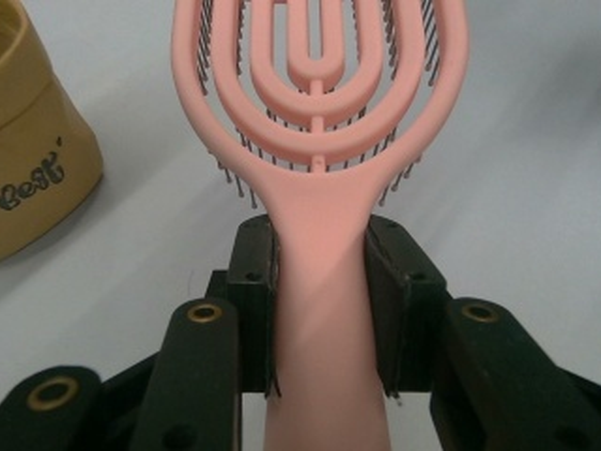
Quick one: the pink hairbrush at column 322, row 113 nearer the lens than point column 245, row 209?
Yes.
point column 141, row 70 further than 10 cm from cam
Yes.
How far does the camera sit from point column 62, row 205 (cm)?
16.9 cm.
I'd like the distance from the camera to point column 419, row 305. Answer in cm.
6.9 cm.
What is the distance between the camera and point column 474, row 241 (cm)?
19.0 cm.
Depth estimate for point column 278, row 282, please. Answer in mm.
81 mm.
